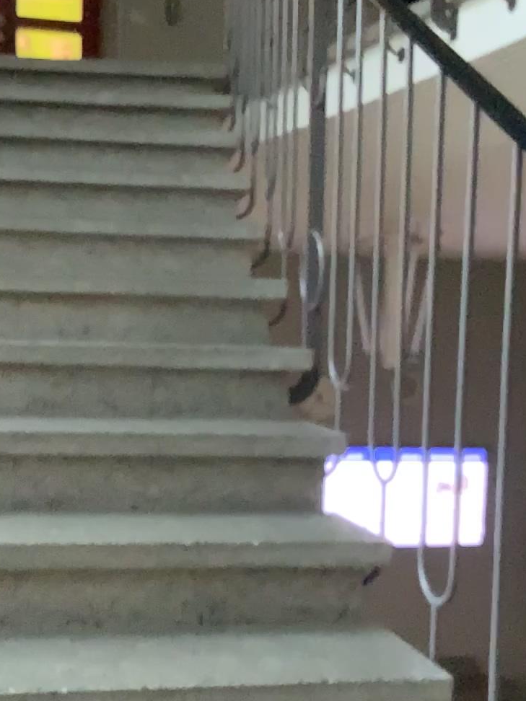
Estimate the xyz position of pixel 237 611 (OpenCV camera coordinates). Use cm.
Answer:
(-4, 45, 198)

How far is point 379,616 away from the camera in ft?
6.53

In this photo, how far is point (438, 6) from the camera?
10.9ft

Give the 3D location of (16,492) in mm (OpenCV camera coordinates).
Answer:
(-466, 267, 2167)

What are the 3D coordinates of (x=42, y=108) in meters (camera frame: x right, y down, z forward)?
(-0.74, -0.81, 3.96)

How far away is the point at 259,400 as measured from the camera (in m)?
2.58

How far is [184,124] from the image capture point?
154 inches

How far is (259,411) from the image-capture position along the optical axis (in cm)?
253

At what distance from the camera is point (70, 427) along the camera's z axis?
93.1 inches

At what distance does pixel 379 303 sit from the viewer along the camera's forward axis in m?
2.21

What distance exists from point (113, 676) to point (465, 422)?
0.67m

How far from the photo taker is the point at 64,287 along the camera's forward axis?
2.92 meters

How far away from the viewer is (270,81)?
2.97 meters

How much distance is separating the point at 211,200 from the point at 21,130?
755 millimetres
